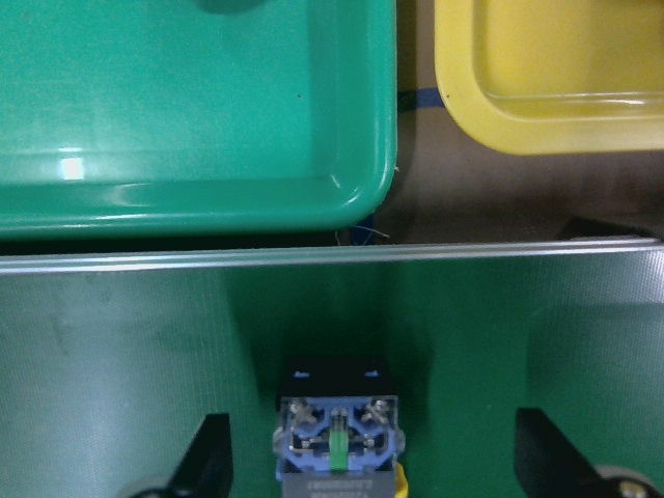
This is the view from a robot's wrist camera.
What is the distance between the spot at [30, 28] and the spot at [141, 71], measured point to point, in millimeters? about 47 millimeters
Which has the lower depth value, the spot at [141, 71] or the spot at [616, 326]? the spot at [616, 326]
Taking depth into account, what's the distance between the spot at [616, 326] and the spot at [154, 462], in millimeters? about 163 millimeters
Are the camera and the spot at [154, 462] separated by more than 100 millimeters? yes
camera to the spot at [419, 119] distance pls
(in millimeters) about 212 millimeters
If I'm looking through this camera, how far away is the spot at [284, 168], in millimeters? about 212 millimeters
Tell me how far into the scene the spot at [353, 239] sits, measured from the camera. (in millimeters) about 219 millimeters
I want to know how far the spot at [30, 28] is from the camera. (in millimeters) about 197 millimeters
